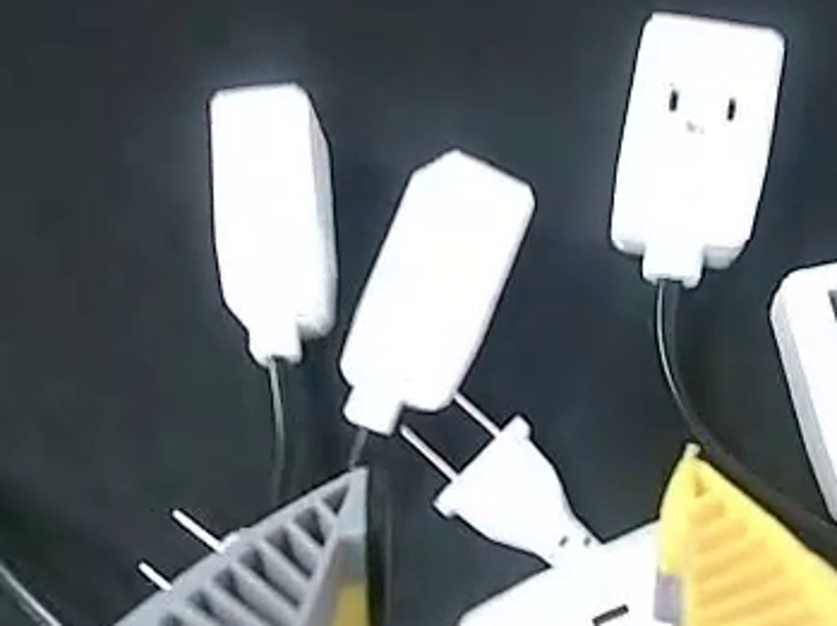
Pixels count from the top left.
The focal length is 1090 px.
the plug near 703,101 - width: 28mm.
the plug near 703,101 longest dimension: 53mm.
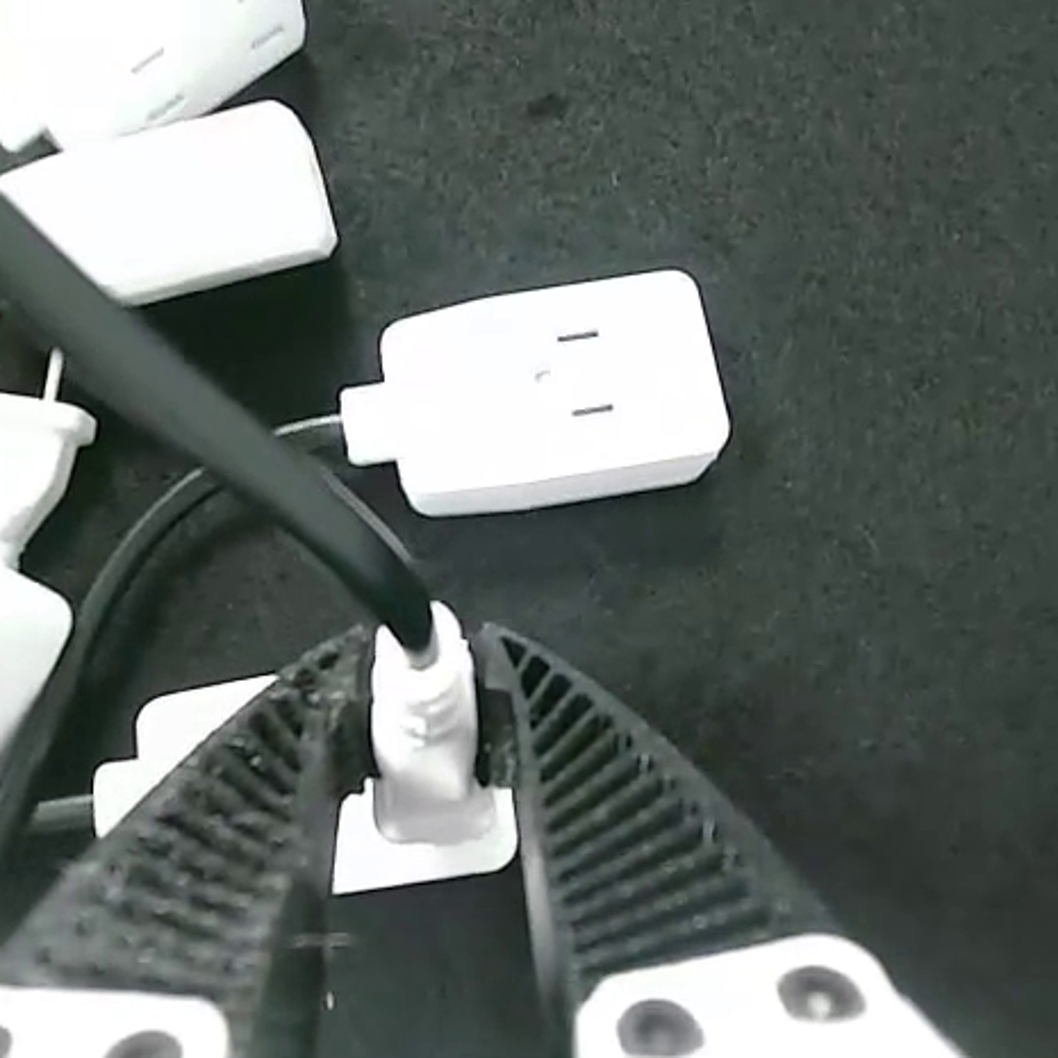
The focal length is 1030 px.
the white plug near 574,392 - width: 32mm.
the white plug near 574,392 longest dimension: 56mm.
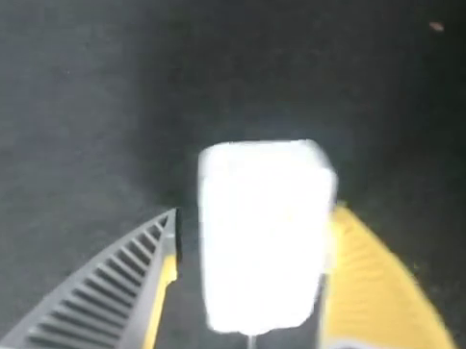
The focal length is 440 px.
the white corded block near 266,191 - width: 33mm.
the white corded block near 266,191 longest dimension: 53mm.
